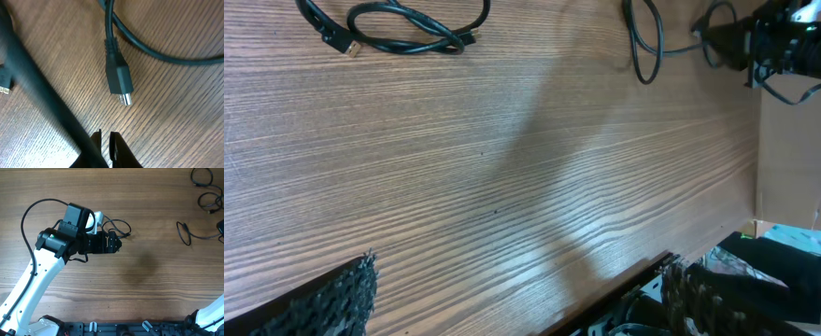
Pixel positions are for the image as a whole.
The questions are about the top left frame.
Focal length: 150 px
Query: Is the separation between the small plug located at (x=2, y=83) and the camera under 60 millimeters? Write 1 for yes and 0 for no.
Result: 0
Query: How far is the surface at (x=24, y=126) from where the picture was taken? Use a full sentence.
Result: The surface at (x=24, y=126) appears at a camera distance of 148 millimeters.
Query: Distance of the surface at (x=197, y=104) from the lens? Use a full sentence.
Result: The depth of the surface at (x=197, y=104) is 119 millimeters.
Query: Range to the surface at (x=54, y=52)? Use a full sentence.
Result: The distance between the lens and the surface at (x=54, y=52) is 137 millimeters.
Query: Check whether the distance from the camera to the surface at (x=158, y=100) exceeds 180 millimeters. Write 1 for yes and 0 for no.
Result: 0
